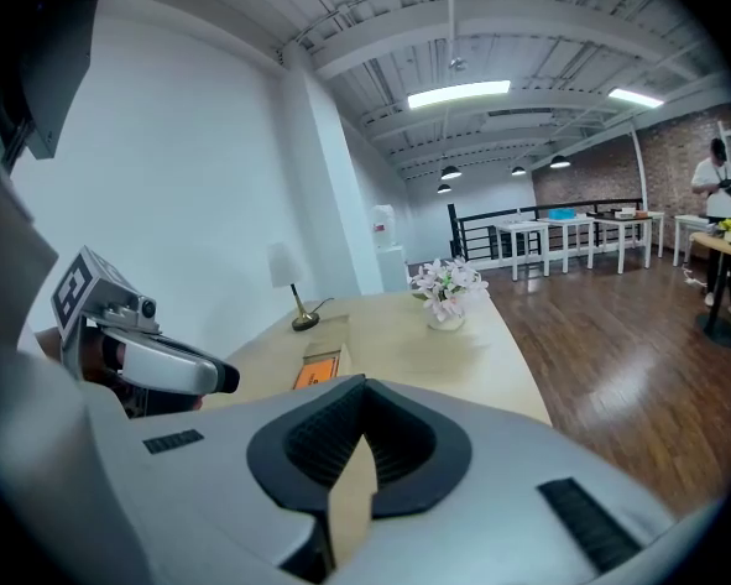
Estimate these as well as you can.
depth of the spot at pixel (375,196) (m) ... 2.93
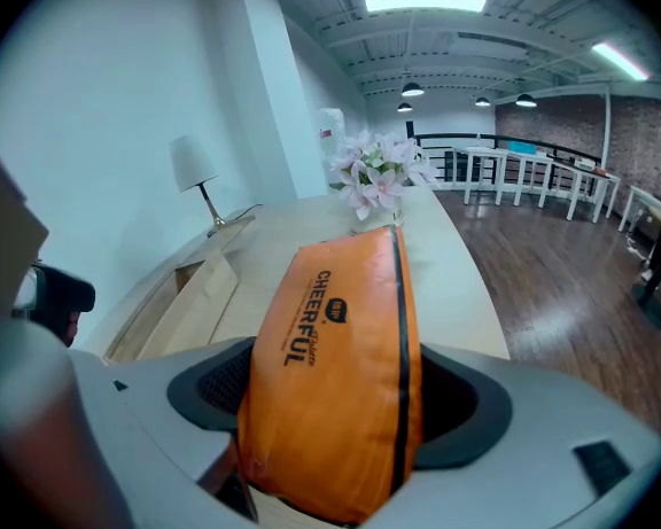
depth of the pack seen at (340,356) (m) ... 0.08
